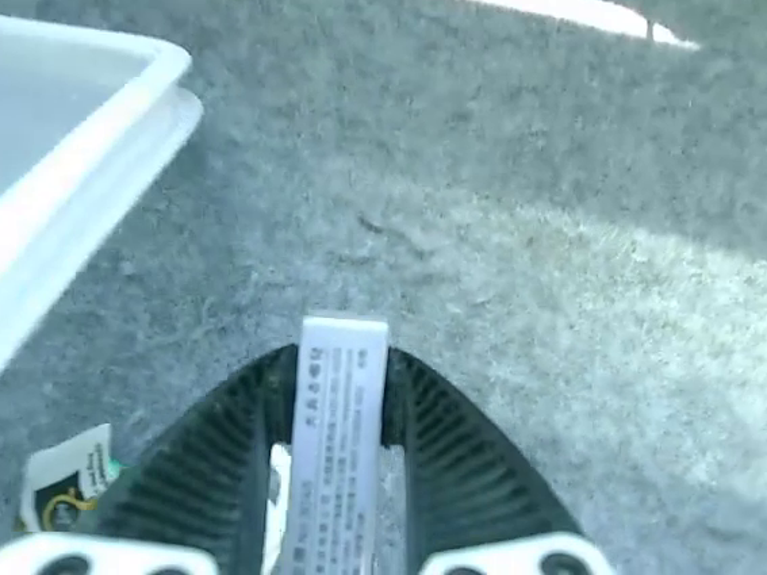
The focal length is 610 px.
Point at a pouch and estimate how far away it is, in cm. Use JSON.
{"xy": [65, 483], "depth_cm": 21.7}
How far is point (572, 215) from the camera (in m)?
0.217
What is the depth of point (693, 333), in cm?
21.1
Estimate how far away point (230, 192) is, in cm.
22.5
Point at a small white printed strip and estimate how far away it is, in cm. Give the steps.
Position in the image: (337, 440)
Opposite edges: (293, 443), (378, 450)
Apparent size = √((378 − 293)² + (450 − 443)²) = 85 px
Actual size ≈ 1.6 cm
Depth = focal length × actual size ÷ apparent size = 610 × 1.6 ÷ 85 = 11.5 cm
